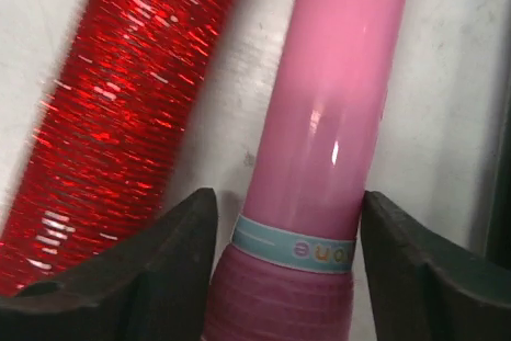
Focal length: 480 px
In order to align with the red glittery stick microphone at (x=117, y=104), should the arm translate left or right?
Pretty sure it's left.
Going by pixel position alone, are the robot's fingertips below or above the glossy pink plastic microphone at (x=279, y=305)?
In the photo, the robot's fingertips are above the glossy pink plastic microphone at (x=279, y=305).
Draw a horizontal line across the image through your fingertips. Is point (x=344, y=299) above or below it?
Point (x=344, y=299) appears below the fingertips in the image.
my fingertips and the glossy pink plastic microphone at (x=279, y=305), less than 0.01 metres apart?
No.
